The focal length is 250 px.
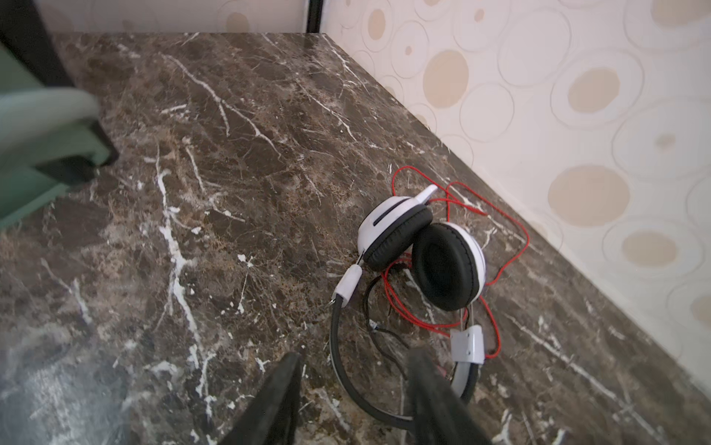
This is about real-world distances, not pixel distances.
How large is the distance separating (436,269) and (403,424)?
0.158 m

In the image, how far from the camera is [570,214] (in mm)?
454

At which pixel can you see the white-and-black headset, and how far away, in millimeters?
[447,266], 293 millimeters

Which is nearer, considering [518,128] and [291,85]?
[518,128]

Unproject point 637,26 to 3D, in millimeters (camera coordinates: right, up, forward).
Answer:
(372, 237, 327)

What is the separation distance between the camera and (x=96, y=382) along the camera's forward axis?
20.5 cm

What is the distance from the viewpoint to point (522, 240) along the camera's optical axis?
46.4cm

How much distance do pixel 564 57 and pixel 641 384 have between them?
0.472 meters

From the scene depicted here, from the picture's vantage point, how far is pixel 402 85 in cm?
60.8

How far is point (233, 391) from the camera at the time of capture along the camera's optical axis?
0.743 ft

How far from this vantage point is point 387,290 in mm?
320

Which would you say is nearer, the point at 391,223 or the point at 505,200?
the point at 391,223

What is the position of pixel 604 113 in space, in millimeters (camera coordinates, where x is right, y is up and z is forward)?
(380, 150, 379)

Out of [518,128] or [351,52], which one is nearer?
[518,128]

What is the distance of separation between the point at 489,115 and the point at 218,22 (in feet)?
2.144

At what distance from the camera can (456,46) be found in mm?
496

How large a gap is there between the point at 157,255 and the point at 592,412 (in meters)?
0.554

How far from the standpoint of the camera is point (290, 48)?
607 millimetres
